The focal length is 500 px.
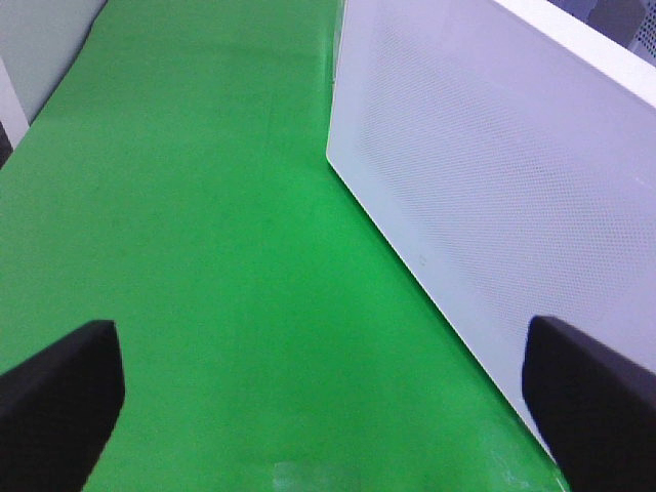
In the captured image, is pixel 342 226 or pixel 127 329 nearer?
pixel 127 329

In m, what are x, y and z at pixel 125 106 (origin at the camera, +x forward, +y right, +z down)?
(0.583, -0.229, -0.135)

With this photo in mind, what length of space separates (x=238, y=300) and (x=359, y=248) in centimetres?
11.9

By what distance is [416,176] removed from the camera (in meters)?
0.391

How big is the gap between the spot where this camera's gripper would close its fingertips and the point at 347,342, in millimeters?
284

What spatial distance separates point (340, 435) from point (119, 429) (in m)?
0.150

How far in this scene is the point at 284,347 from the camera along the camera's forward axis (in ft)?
1.285

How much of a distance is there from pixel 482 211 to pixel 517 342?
0.301 feet

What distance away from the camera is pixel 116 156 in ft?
1.725

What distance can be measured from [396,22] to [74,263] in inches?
12.85

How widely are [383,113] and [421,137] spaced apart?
55 mm

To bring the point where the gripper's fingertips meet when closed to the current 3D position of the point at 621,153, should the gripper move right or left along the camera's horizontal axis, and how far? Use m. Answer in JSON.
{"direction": "right", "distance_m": 0.136}

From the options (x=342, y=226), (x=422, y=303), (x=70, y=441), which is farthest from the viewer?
(x=342, y=226)

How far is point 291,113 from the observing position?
59.1cm

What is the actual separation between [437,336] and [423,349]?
17mm

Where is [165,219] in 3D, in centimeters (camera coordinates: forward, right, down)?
(47.2, -14.9, -0.3)

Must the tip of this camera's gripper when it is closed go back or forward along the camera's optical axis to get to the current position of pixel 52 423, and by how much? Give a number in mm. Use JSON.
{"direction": "back", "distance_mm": 29}

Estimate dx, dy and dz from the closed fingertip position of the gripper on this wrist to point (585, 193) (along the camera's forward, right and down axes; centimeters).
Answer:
(13.8, 13.2, -4.7)

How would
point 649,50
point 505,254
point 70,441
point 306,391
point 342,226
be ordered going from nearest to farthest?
point 70,441 < point 505,254 < point 306,391 < point 342,226 < point 649,50

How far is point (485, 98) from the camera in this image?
11.94 inches

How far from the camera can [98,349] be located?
10.8 centimetres

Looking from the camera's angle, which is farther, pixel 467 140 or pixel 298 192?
pixel 298 192

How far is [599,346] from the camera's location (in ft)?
0.329

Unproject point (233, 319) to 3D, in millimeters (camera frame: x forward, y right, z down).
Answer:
(406, -74, 77)

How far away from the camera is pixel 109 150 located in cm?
53.1

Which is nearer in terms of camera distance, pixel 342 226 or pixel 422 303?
pixel 422 303

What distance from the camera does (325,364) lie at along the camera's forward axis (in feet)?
1.262
